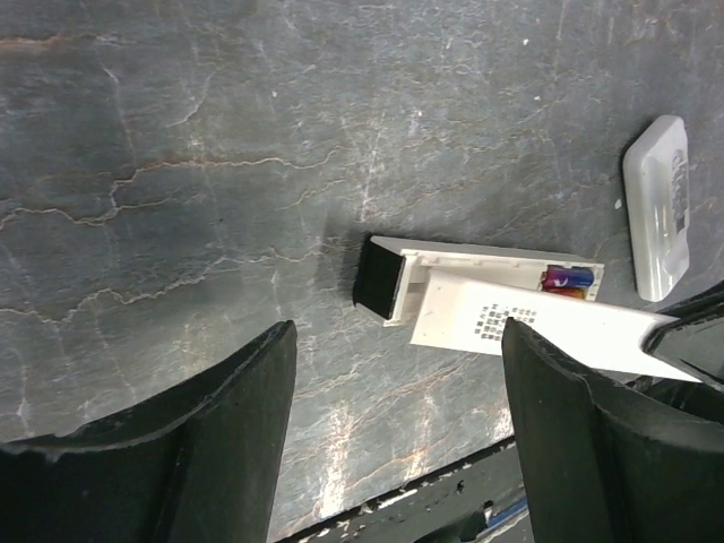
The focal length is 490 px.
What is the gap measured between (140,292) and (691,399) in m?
0.50

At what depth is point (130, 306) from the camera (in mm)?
146

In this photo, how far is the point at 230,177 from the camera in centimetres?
15.0

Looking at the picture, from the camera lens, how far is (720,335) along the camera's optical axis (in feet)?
0.65

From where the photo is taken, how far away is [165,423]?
0.260ft

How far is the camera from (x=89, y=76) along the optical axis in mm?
124

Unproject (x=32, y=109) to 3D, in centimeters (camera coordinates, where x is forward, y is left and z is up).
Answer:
(12.0, 7.6, 3.8)

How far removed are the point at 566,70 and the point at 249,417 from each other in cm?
20.9

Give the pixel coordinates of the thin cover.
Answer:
(553, 333)

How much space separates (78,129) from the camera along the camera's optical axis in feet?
0.41

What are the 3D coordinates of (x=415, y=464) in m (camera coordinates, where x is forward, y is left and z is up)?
(0.252, -0.028, -0.100)

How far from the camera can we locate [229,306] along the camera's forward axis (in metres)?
0.16

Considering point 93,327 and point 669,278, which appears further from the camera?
point 669,278

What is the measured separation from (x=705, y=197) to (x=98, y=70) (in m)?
0.41

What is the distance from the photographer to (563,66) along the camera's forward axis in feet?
0.72

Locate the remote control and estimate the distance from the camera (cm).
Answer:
[464,256], 18.9 cm

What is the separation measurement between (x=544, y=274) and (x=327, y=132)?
125 millimetres

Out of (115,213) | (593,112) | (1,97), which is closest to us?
(1,97)

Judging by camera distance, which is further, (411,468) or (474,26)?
(411,468)
